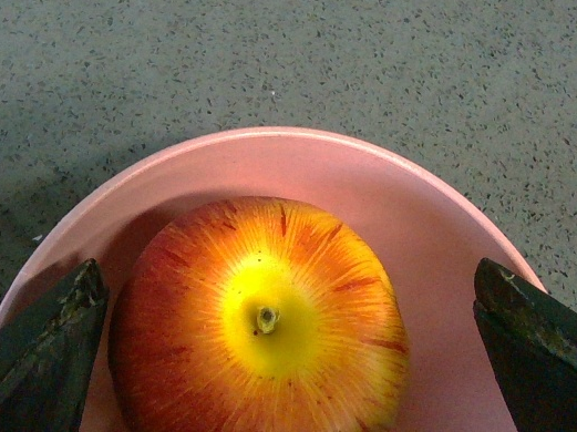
Query: Tell me the distance between the camera and the apple at column 264, row 316.
1: 88 mm
2: 62 mm
Result: 1
Query: What lateral offset do the fingertips have to make up to be aligned with the apple at column 264, row 316?
Result: Left 4 mm
